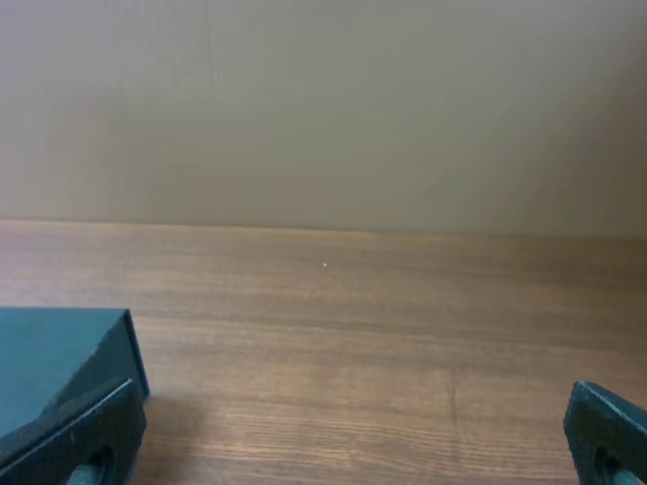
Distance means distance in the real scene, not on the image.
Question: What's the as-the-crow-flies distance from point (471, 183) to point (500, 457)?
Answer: 388 mm

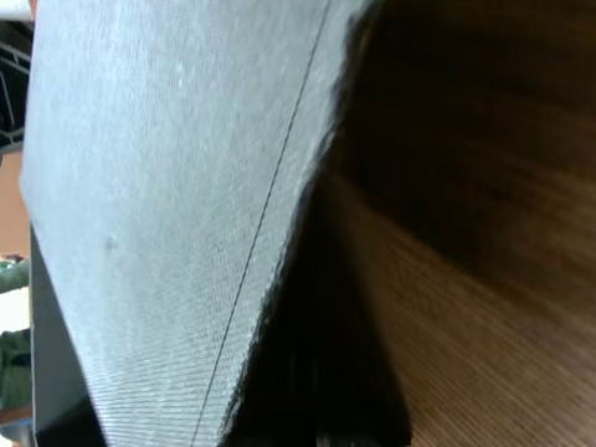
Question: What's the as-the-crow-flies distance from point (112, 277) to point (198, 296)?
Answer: 40 mm

